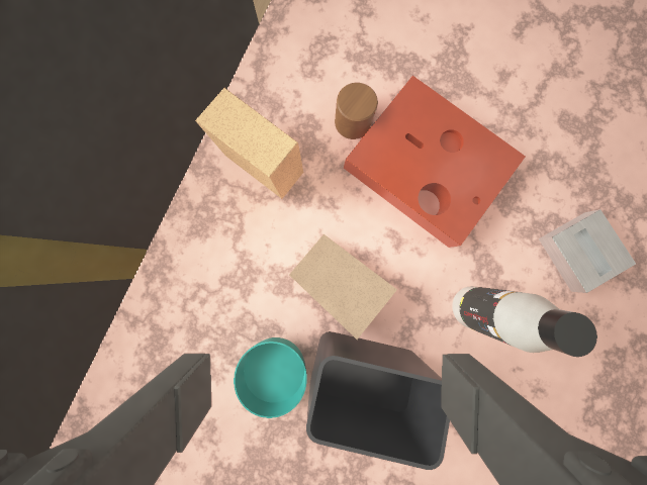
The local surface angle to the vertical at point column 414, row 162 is 90°.
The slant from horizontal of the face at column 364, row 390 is 0°.
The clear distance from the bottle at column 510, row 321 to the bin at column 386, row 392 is 6 centimetres.
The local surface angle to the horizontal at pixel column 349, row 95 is 0°.
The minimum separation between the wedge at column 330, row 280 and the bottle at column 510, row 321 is 8 centimetres.
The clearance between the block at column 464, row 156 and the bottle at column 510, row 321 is 5 centimetres.
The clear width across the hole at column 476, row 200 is 1 centimetre.
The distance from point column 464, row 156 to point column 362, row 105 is 13 centimetres.
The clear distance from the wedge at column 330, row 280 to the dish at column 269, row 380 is 5 centimetres.
